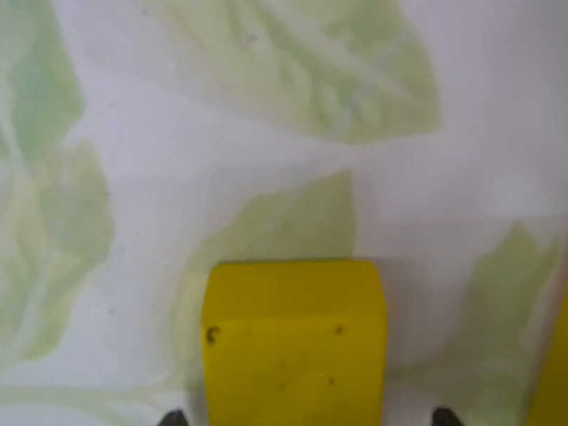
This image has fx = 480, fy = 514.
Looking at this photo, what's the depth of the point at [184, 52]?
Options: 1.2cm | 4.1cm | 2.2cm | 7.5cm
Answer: 7.5cm
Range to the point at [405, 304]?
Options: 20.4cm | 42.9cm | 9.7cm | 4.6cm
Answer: 9.7cm
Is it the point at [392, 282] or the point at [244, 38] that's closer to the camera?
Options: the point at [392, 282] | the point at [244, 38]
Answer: the point at [244, 38]
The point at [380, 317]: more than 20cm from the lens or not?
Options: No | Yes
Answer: No
